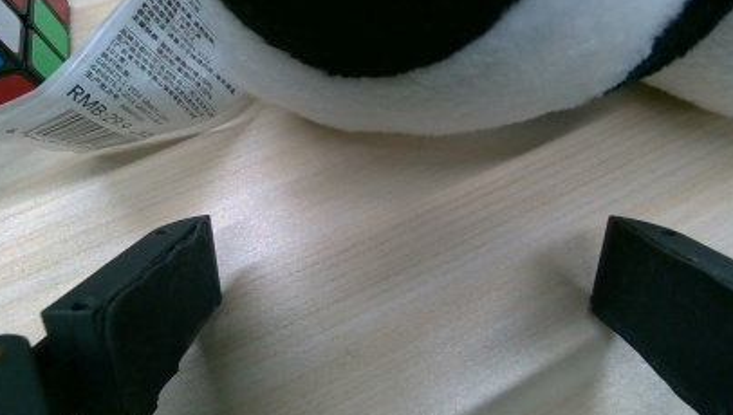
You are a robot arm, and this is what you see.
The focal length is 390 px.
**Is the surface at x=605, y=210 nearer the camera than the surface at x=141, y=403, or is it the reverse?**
the surface at x=141, y=403

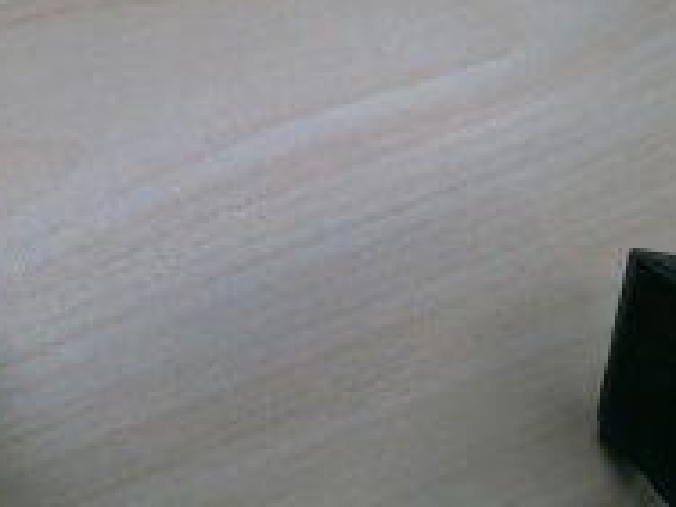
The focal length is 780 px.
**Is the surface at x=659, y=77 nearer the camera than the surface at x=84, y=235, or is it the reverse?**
the surface at x=84, y=235

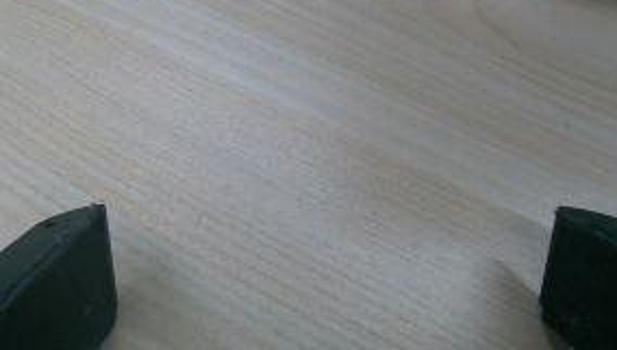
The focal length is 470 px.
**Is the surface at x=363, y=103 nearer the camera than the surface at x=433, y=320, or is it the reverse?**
the surface at x=433, y=320

